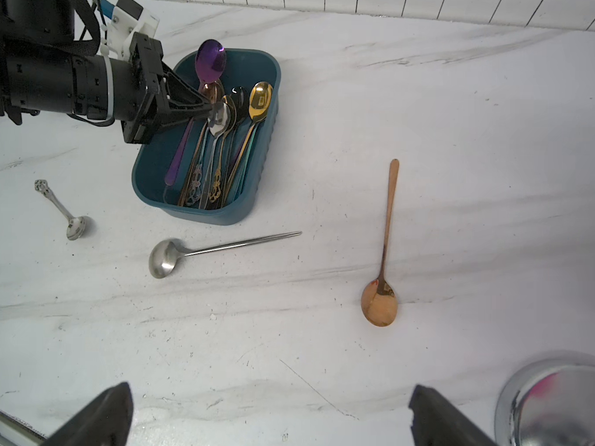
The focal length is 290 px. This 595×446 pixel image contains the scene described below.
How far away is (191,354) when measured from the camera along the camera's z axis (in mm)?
341

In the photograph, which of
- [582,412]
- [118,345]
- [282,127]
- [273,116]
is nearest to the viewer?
[582,412]

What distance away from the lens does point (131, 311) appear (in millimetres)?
364

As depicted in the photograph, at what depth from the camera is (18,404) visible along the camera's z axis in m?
0.328

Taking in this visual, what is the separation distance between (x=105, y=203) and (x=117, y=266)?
0.104 m

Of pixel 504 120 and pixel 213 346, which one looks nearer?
pixel 213 346

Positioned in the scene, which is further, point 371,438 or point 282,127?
point 282,127

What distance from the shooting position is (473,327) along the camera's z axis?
0.338 m

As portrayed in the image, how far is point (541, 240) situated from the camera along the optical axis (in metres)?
0.369

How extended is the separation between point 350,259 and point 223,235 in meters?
0.170

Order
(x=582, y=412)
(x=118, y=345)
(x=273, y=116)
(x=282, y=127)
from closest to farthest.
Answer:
(x=582, y=412) → (x=118, y=345) → (x=273, y=116) → (x=282, y=127)

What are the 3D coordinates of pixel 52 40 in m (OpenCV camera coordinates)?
(-0.198, -0.137, 0.224)

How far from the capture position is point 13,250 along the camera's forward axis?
409 mm

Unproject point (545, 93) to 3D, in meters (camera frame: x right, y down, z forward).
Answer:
(0.334, -0.163, 0.443)

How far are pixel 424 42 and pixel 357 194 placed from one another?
27.2cm

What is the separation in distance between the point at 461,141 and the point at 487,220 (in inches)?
4.29

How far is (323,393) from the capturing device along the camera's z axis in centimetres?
32.0

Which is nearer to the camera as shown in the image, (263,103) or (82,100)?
(82,100)

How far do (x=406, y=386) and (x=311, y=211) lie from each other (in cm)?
21.7

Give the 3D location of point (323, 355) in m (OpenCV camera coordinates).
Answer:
(0.028, 0.141, 0.335)

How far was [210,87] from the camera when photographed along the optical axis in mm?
406

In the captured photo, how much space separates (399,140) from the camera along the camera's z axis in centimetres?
43.2

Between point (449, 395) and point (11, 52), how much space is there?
487 millimetres
